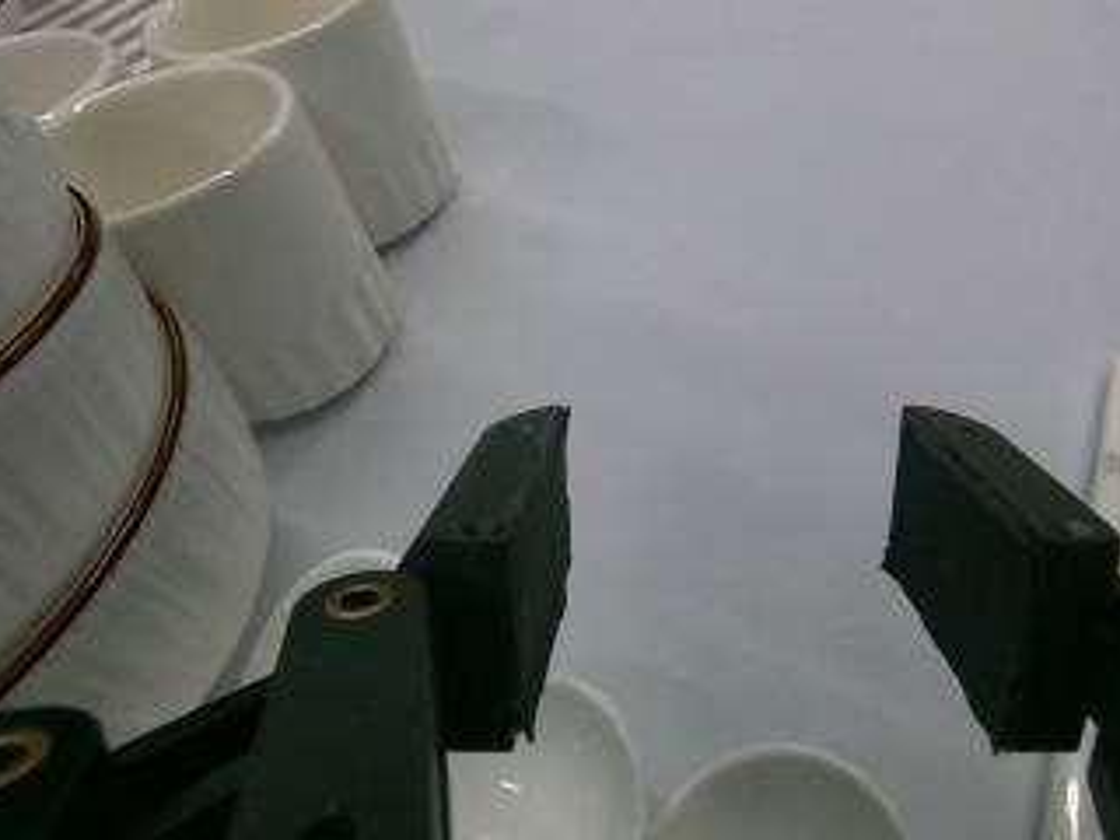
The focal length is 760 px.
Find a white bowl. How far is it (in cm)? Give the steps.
Location: (778, 792)
Edge pixels: (680, 791), (880, 791)
Size in the image = 880 - 680 = 200 px
Real size ≈ 3.1 cm
Distance = focal length * real size / size in the image = 760 * 3.1 / 200 = 11.8 cm
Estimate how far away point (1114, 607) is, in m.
0.069
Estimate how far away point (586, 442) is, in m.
0.187
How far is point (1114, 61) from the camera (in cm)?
25.5
